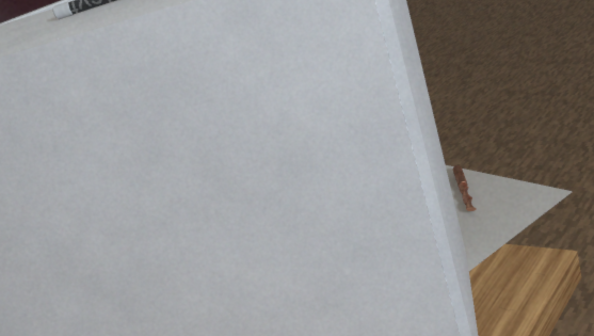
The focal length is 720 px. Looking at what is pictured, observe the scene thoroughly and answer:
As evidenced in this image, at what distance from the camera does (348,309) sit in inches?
17.46

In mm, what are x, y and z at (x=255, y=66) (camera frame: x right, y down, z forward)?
(-22, -54, 384)

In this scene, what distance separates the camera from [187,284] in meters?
0.451

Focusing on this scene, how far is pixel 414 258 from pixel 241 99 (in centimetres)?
13.6

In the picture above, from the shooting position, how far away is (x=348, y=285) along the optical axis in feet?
1.429

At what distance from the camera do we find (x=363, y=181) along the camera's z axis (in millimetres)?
405

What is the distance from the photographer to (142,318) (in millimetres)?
468

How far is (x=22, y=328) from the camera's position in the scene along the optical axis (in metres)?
0.485

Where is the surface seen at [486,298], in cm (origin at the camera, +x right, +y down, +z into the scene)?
(14.7, 10.1, 56.0)

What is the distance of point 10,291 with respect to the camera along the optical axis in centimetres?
47.3

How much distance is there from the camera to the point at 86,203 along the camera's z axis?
435 mm

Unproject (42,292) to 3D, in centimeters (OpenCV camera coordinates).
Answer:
(-16.7, 8.2, 47.0)

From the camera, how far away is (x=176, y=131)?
407 millimetres

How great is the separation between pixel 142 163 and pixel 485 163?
94.38 inches
